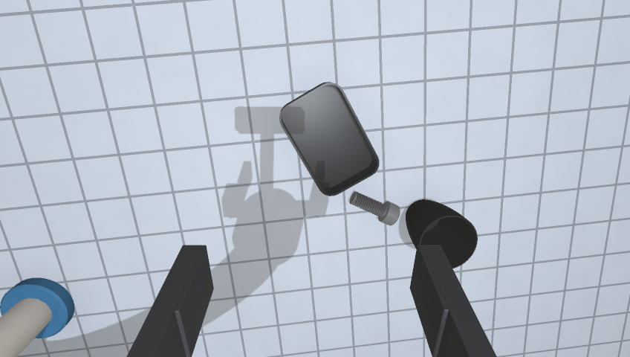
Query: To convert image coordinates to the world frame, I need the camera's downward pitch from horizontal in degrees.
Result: 73
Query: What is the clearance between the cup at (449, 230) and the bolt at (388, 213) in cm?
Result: 1.3
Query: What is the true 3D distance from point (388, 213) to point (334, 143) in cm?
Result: 12.2
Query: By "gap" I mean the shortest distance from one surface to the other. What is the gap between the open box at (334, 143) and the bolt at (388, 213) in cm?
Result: 1.6
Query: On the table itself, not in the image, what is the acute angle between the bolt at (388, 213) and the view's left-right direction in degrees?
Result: 26
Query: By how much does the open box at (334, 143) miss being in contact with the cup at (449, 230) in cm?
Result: 7.8
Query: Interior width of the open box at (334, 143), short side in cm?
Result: 8.3
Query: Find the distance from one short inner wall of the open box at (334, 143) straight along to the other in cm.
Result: 12.9
